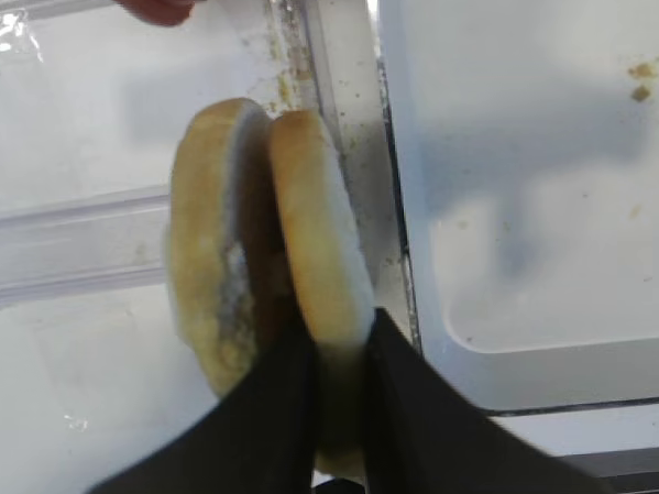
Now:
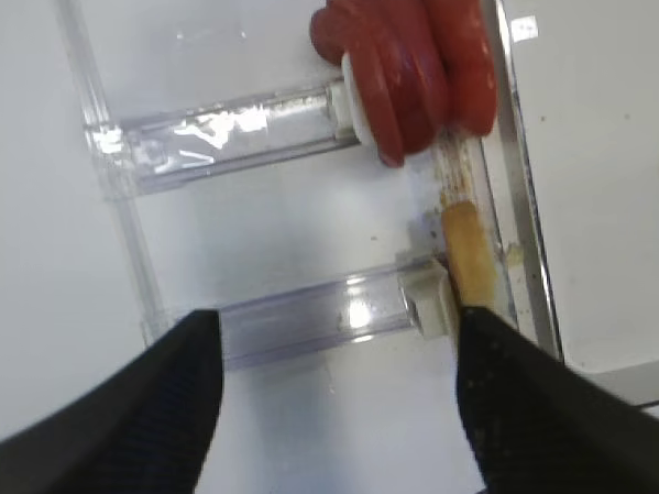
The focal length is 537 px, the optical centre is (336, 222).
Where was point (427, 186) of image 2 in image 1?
[259, 69]
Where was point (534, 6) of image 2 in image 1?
out of view
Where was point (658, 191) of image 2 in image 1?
[609, 94]
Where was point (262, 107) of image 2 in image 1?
out of view
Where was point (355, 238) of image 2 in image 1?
[159, 138]
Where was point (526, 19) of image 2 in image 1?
out of view
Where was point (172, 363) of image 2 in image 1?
on the gripper
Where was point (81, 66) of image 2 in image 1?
out of view
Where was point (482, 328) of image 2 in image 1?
on the gripper
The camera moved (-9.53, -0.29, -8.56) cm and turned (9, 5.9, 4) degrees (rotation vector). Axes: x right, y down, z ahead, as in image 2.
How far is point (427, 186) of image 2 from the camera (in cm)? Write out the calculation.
In image 1: (259, 69)
Lens distortion: small
Without the rotation = (259, 69) rotated by (-9, -5.9, -4) degrees = (197, 162)
Parallax in x = 197 − 427 = -230 px
Pixels from centre = 197 − 336 = -139 px
Depth = (focal length × move right − pixels from centre × move ahead) / parallax = (537 × (-9.53) − (-139) × (-8.56)) / (-230) = (-5117.61 − 1189.84) / (-230) = -6307.45 / (-230) = 27.4 cm
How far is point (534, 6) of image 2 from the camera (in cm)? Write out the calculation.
In image 1: out of view, so can't triangulate
Depth by eye ≈ 26.4 cm
